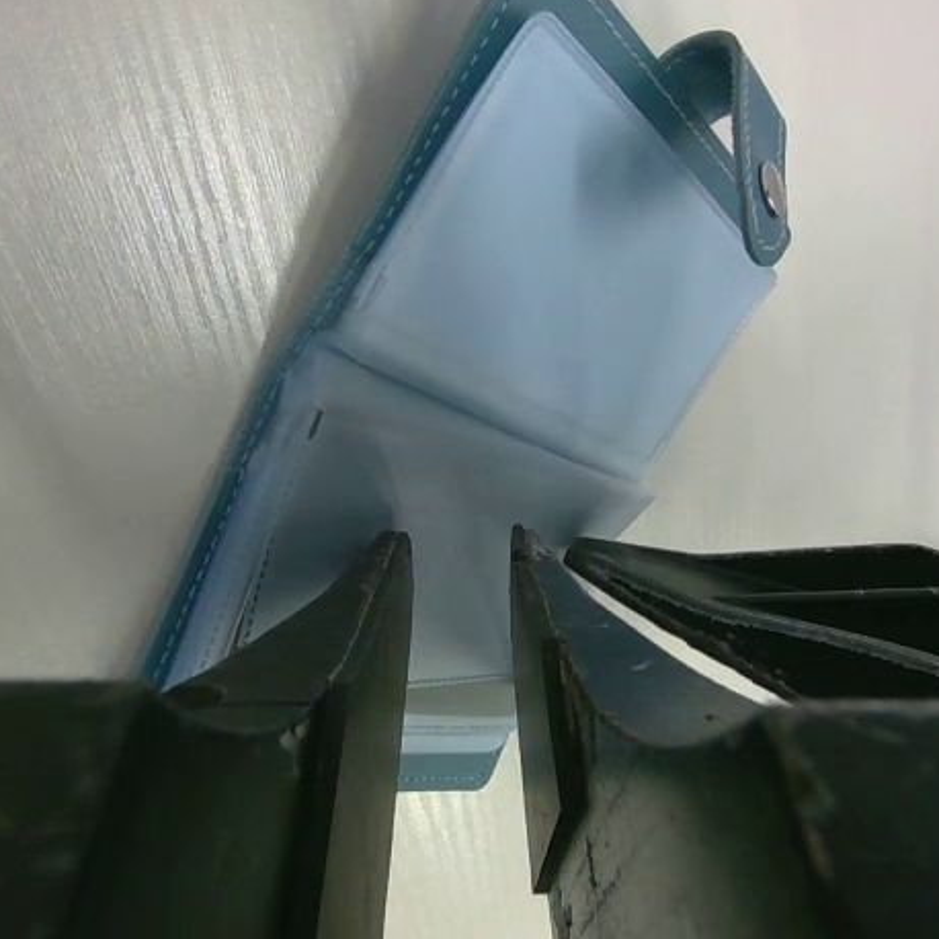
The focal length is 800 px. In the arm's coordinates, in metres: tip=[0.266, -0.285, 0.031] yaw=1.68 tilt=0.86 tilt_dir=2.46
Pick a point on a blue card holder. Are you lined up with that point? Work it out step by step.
Blue card holder: at (556, 267)
Going straight down, the gripper lands at: (431, 538)
Error right in the image: about 0.024 m
Error up in the image: about 0.051 m
Image right, in the arm's axes = (cos(yaw), sin(yaw)) = (cos(1.68), sin(1.68)) = (-0.109, 0.994)
Image up, in the arm's axes = (-sin(yaw), cos(yaw)) = (-0.994, -0.109)
Move = error right * image right + error up * image up = 0.024 * (-0.109, 0.994) + 0.051 * (-0.994, -0.109) = (-0.053, 0.018) m
New position = tip + move = (0.266, -0.285) + (-0.053, 0.018) = (0.213, -0.267) m
Length of the move = sqrt((-0.053)^2 + 0.018^2) = 0.056 m
Lined up (within 0.02 m)? 0.056 >= 0.02, so no
